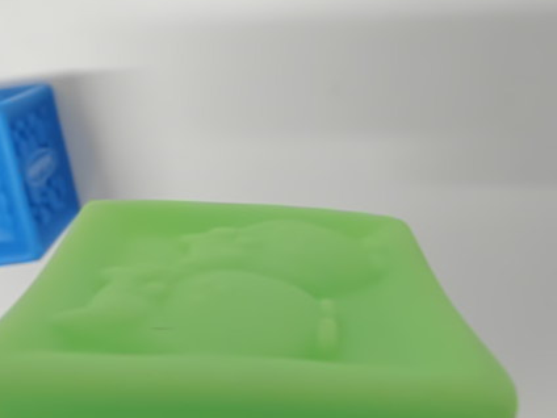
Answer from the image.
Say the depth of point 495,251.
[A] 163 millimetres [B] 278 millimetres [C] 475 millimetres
[B] 278 millimetres

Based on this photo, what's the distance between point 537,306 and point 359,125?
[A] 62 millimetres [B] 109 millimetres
[B] 109 millimetres

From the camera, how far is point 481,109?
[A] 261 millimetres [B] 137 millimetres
[A] 261 millimetres

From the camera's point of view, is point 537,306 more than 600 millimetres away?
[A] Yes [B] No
[B] No

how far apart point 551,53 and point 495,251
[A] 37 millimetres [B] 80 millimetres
[B] 80 millimetres

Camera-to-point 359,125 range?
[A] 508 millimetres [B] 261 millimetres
[B] 261 millimetres

